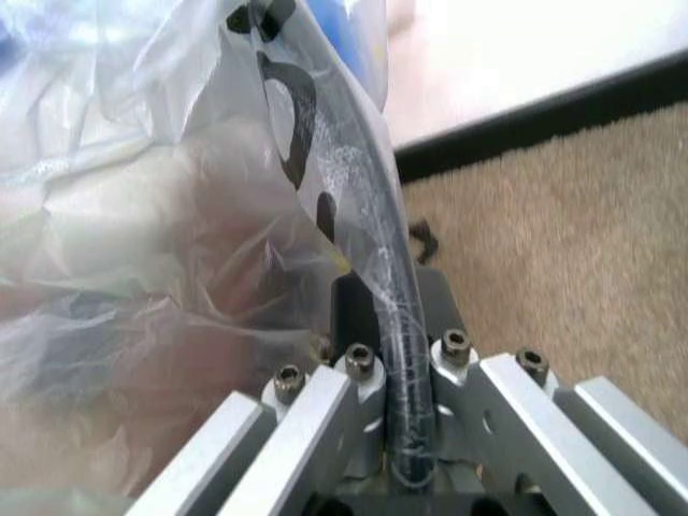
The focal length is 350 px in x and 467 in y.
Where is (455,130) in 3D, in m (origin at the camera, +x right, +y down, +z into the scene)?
(0.150, -0.126, 0.453)

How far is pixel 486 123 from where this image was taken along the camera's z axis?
440 mm

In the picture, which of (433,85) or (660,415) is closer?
(660,415)

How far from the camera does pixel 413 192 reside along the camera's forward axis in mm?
505

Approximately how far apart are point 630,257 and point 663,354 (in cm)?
7.7

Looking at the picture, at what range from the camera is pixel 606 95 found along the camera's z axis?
15.69 inches

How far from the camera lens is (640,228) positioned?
0.351 meters

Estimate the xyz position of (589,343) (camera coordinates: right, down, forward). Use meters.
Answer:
(0.236, 0.059, 0.327)

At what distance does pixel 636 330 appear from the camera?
31.5 centimetres

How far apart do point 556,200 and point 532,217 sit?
30mm

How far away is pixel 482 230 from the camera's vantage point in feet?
1.413

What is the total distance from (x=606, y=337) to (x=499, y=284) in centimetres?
10.4

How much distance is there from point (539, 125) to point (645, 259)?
6.46 inches

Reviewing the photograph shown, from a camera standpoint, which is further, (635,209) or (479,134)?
(479,134)

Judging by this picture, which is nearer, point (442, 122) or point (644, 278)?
point (644, 278)

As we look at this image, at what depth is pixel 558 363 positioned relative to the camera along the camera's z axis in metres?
0.331

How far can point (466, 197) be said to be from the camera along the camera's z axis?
18.18 inches

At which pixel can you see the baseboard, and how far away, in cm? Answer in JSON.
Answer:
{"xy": [538, 118], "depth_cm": 42.6}
